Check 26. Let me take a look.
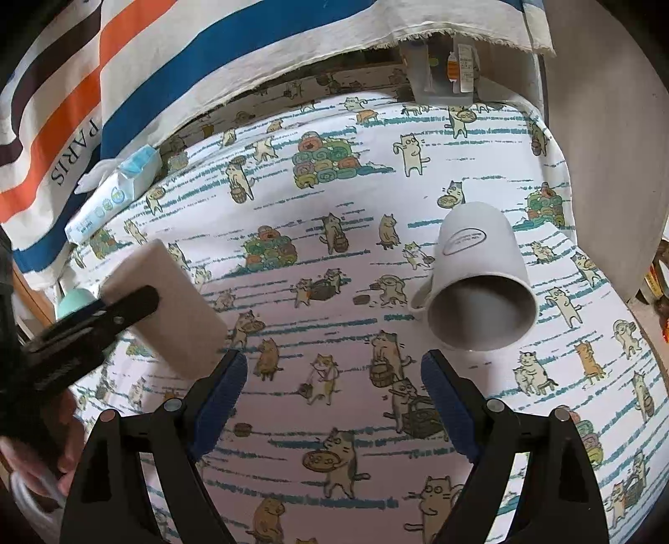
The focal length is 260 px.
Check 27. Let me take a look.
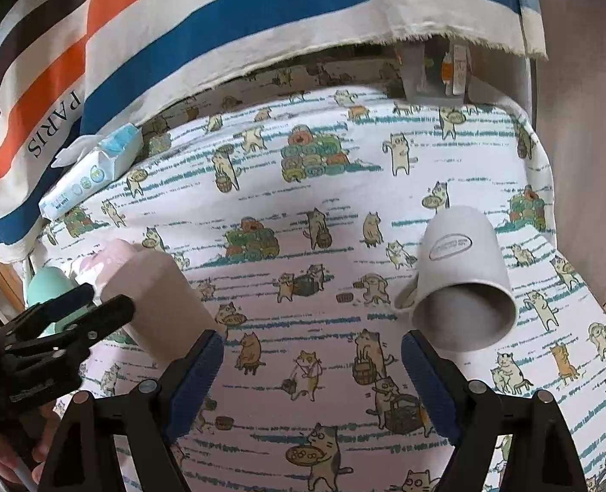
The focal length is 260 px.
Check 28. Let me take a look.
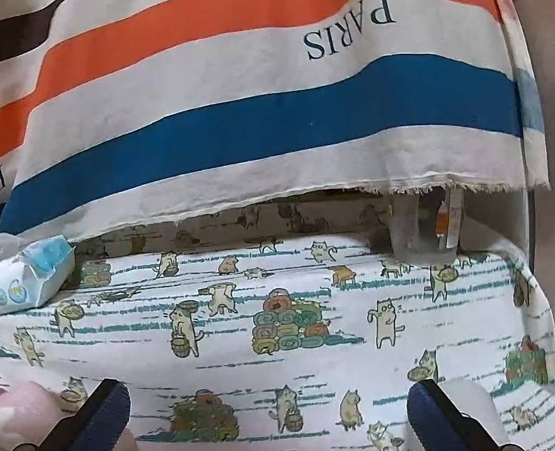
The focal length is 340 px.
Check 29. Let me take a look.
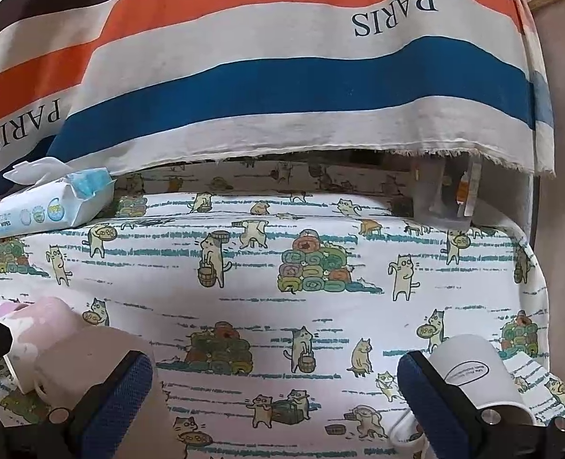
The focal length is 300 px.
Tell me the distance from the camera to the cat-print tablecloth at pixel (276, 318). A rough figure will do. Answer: around 29 cm
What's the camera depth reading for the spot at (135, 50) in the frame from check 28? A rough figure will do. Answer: around 31 cm
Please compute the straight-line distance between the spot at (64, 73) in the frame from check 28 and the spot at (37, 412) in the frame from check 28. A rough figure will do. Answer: around 36 cm
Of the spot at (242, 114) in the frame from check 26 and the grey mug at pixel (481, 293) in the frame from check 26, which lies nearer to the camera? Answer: the grey mug at pixel (481, 293) in the frame from check 26
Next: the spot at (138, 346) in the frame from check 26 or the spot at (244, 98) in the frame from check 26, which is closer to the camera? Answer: the spot at (138, 346) in the frame from check 26
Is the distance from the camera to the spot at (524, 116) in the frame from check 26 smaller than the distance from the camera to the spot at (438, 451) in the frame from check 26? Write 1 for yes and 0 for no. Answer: 0
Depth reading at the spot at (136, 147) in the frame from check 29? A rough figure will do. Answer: around 35 cm
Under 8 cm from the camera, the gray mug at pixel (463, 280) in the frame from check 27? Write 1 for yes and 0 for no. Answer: 0
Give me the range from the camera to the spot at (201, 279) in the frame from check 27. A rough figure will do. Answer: around 32 cm
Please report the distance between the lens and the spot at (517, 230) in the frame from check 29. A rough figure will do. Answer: around 29 cm
